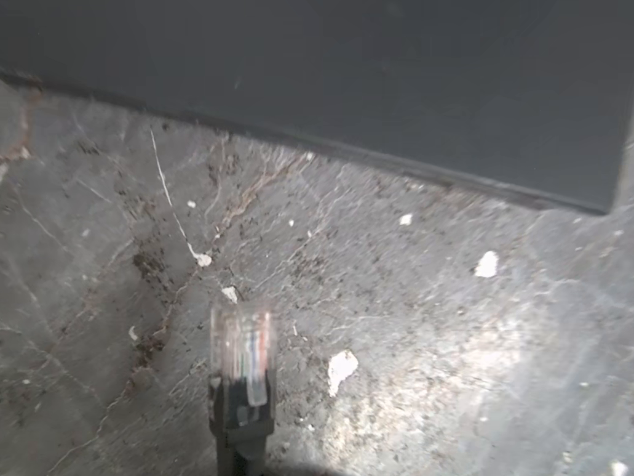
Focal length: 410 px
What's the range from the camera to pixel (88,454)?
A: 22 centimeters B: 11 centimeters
B: 11 centimeters
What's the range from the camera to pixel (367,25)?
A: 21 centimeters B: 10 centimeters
B: 10 centimeters
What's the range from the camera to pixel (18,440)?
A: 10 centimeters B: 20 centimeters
A: 10 centimeters
